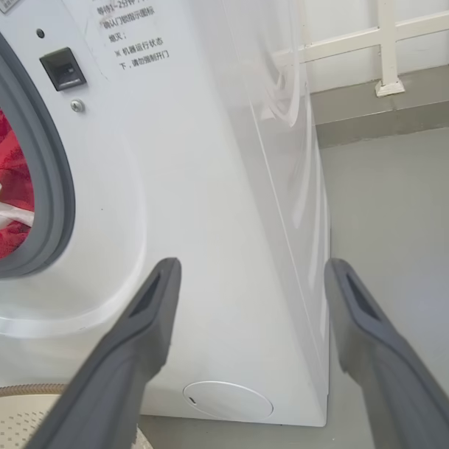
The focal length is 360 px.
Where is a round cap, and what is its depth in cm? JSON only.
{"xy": [228, 399], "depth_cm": 38.7}
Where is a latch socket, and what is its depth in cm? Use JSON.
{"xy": [63, 68], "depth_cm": 20.2}
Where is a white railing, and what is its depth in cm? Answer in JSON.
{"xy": [385, 27], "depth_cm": 77.5}
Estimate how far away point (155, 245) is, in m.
0.25
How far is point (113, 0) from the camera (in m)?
0.16
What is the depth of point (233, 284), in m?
0.26
